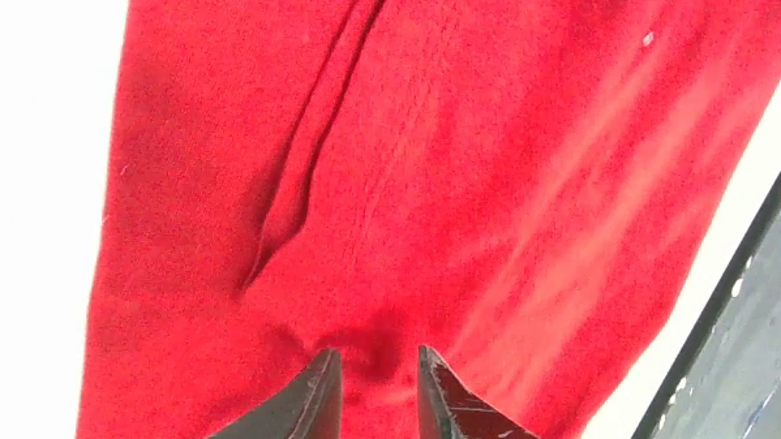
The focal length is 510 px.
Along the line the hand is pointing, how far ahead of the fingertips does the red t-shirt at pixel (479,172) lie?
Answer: 0.060 meters.
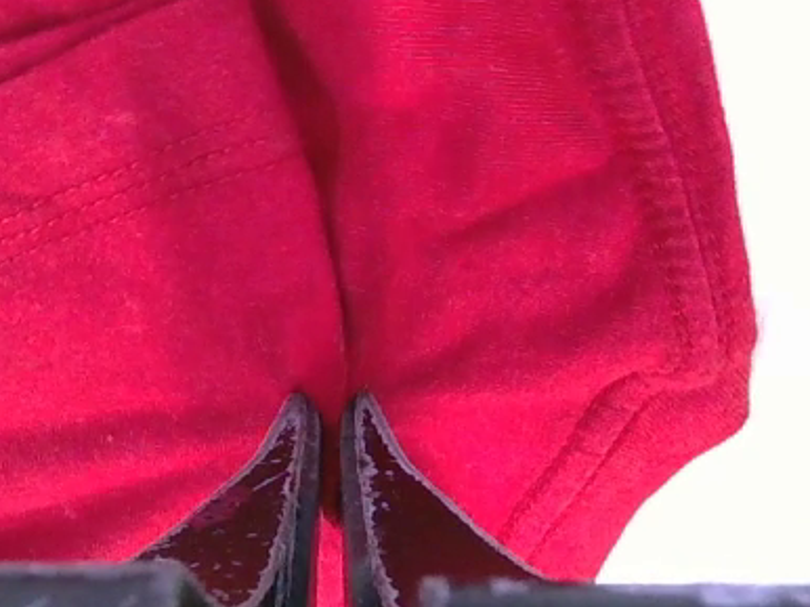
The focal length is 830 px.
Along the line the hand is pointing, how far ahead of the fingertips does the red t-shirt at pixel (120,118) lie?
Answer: 0.016 meters.
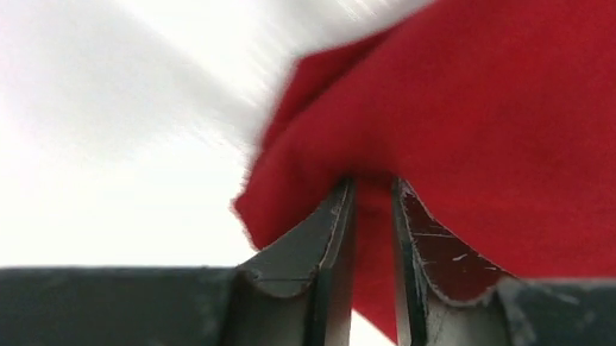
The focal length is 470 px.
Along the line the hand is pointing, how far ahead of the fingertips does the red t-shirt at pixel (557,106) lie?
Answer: 0.014 meters.
